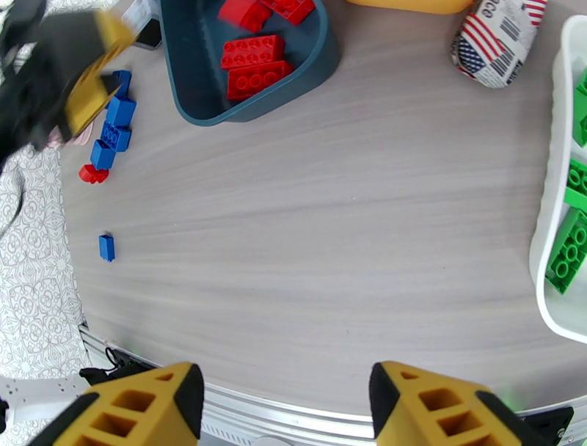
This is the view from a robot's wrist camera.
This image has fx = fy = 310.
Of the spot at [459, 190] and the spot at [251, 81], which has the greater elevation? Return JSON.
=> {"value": "spot at [251, 81]"}
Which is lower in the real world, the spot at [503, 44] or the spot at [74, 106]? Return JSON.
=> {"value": "spot at [503, 44]"}
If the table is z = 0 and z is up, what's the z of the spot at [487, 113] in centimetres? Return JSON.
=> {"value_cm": 0.0}
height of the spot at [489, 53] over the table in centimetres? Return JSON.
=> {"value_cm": 2.8}
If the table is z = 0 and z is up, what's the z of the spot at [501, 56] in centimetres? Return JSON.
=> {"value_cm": 2.7}
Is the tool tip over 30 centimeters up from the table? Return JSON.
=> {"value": false}
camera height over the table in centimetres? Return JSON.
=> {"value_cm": 26.1}
